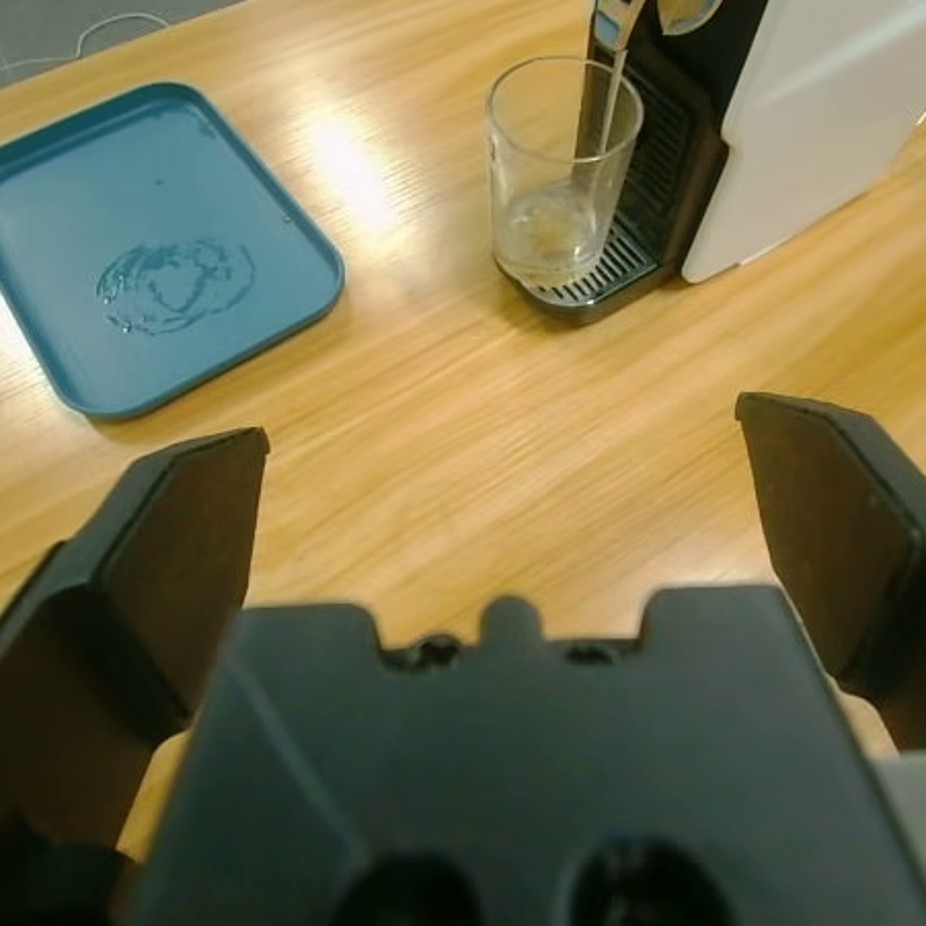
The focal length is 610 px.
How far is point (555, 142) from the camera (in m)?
0.33
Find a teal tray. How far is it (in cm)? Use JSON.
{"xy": [148, 241], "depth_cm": 37.8}
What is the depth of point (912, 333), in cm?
37.1
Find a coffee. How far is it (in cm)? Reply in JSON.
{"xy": [549, 247], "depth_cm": 32.0}
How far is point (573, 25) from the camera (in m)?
0.48
